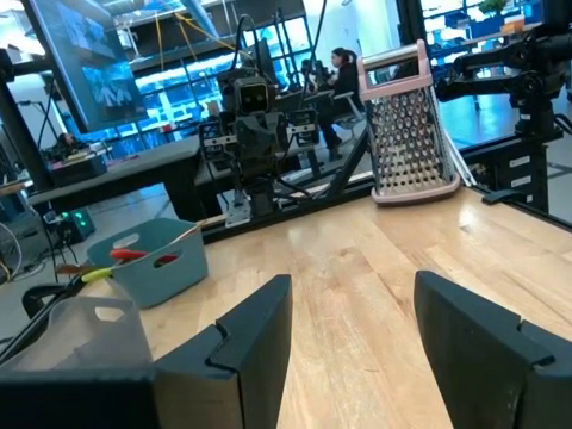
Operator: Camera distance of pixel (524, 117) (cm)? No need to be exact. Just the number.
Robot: 79
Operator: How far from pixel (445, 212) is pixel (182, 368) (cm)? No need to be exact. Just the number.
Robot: 60
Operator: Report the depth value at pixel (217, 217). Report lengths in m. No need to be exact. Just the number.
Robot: 0.85
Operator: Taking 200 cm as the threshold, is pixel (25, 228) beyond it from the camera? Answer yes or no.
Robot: yes
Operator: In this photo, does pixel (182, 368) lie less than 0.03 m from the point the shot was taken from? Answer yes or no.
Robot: no
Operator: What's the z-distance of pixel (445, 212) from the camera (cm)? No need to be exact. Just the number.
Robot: 59
